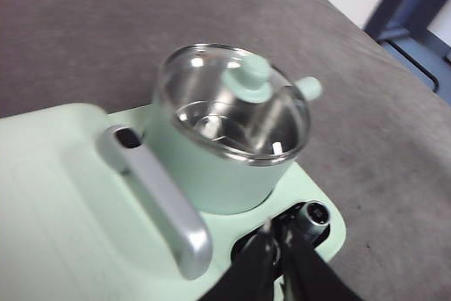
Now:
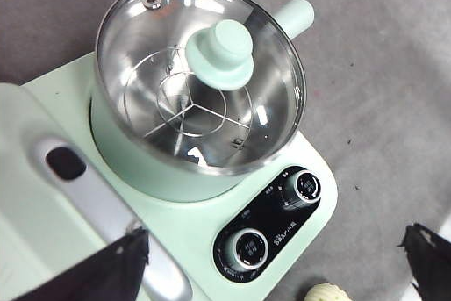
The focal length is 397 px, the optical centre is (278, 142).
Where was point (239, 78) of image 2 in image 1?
[262, 95]
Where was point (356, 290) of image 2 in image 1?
out of view
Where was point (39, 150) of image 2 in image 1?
[111, 131]
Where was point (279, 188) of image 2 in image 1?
[292, 216]
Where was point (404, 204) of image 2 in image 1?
[418, 268]
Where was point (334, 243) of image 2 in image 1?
hidden
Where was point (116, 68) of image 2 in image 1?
[171, 90]
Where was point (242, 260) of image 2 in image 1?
hidden
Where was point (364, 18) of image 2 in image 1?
[368, 118]
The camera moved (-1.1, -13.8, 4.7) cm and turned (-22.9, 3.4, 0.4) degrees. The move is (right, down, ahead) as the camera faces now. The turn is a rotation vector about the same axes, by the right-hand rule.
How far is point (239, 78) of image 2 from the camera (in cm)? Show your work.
In image 1: (262, 95)
Lens distortion: small
Corrected for the turn = (262, 95) rotated by (22.9, -3.4, -0.4) degrees = (233, -84)
Shift in y = -84 - 78 = -162 px
Pixels from centre = -84 - 142 = -226 px
Depth = (focal length · move down - pixels from centre · move ahead) / shift = (397 · (-13.8) - (-226) · 4.7) / (-162) = (-5478.6 - (-1062.2)) / (-162) = -4416.4 / (-162) = 27.3 cm
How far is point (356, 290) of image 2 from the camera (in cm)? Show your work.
In image 1: out of view, so can't triangulate
Depth ≈ 44.8 cm
